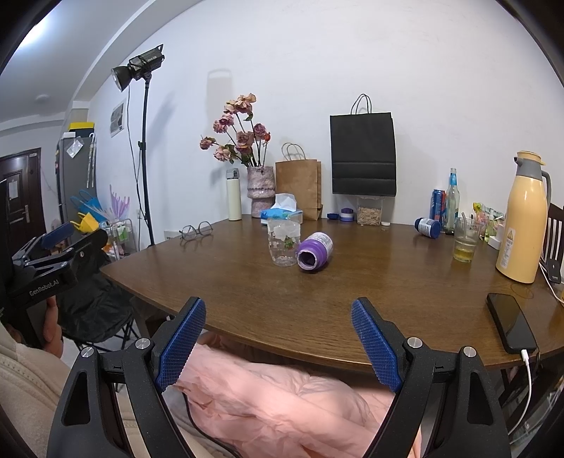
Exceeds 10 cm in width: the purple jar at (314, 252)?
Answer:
no
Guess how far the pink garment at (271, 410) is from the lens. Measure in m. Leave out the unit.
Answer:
0.178
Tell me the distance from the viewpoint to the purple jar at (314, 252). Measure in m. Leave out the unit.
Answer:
0.412
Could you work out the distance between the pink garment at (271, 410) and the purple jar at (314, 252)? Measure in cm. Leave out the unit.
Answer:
29.3
